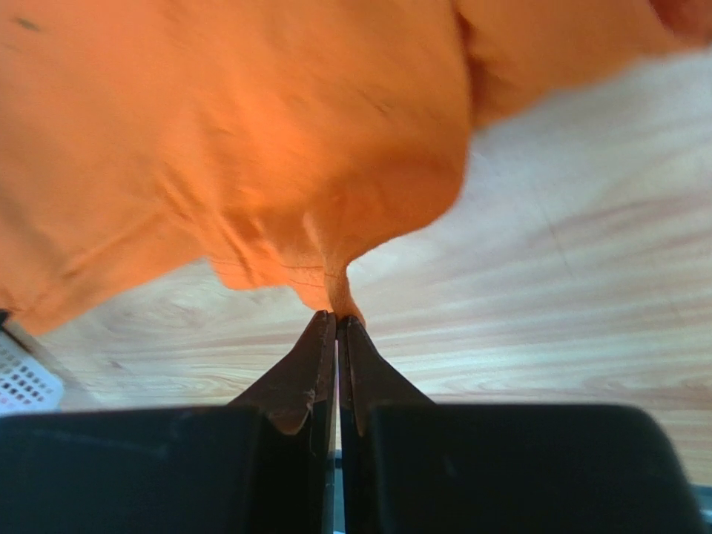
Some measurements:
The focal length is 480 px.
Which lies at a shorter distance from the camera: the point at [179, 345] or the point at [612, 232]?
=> the point at [612, 232]
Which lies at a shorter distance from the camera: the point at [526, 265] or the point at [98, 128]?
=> the point at [526, 265]
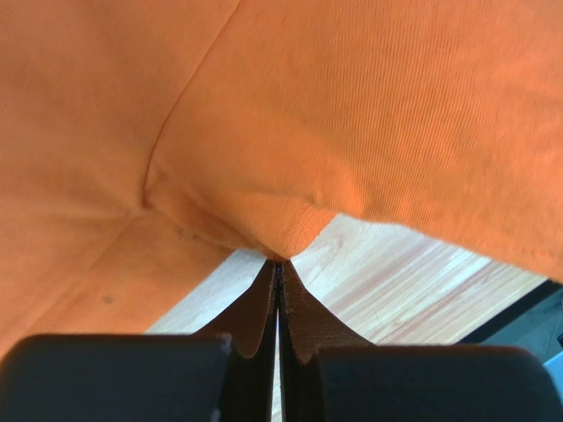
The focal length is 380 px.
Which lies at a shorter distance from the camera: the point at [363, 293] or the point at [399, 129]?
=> the point at [399, 129]
